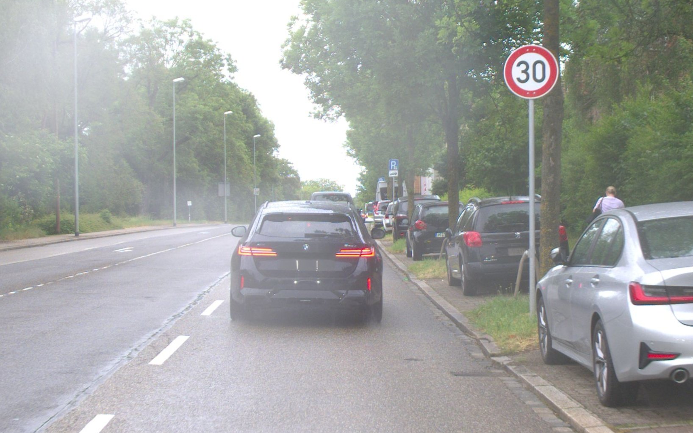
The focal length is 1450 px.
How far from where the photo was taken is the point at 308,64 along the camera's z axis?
1697 inches

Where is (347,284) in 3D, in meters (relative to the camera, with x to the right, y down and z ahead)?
(0.02, 0.78, 16.77)

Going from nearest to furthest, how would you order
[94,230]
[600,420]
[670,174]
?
1. [600,420]
2. [670,174]
3. [94,230]

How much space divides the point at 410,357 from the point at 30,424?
5436 mm

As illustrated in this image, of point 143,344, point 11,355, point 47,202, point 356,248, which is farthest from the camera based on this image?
point 47,202

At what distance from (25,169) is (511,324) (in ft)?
151

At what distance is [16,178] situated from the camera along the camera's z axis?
196 ft

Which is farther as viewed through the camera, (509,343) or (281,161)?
(281,161)

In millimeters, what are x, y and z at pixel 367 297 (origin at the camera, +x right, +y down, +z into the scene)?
(247, 933, 16865)

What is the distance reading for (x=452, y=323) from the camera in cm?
1833

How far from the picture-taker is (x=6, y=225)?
5718 cm

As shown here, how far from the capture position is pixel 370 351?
14774mm

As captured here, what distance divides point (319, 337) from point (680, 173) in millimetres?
11814

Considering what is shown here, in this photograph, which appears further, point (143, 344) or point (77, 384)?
point (143, 344)

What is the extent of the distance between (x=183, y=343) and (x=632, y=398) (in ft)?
21.0

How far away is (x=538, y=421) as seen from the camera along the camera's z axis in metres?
10.2

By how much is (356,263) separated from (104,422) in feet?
23.9

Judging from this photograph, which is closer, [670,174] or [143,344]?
[143,344]

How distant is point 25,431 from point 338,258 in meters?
7.65

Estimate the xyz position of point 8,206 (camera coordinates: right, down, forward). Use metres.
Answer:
(-13.56, -0.41, 57.93)

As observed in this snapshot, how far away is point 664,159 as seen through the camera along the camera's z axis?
2666 cm

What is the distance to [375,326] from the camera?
1689 centimetres

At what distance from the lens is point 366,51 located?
97.3 feet
